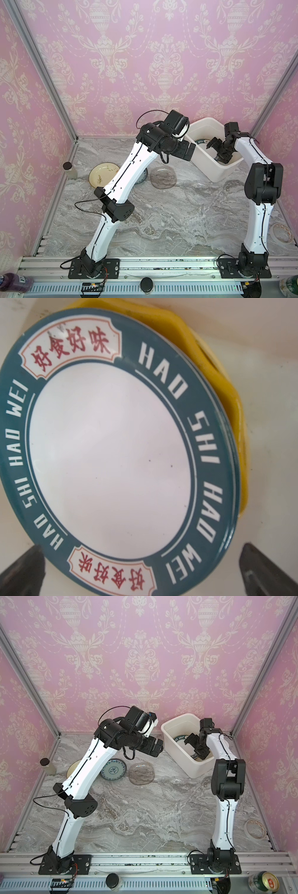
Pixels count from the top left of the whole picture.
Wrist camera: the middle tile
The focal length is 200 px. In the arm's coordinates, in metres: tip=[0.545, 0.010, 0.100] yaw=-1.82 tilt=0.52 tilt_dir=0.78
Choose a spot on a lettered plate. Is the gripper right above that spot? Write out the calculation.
Lettered plate: at (110, 459)
Spot straight below the gripper: (164, 514)
Offset right in the picture ≈ -0.041 m
Offset up in the picture ≈ 0.030 m
Picture right, in the arm's axes = (cos(yaw), sin(yaw)) = (cos(-1.82), sin(-1.82)) = (-0.247, -0.969)
Picture up, in the arm's axes = (-sin(yaw), cos(yaw)) = (0.969, -0.247)
Move = offset right * picture right + offset up * picture up = -0.041 * (-0.247, -0.969) + 0.030 * (0.969, -0.247) = (0.039, 0.032) m
Target = tip + move = (0.545, 0.010) + (0.039, 0.032) = (0.584, 0.042) m
Distance to move = sqrt(0.039^2 + 0.032^2) = 0.050 m
Lined up (within 0.02 m)? 0.050 >= 0.02, so no
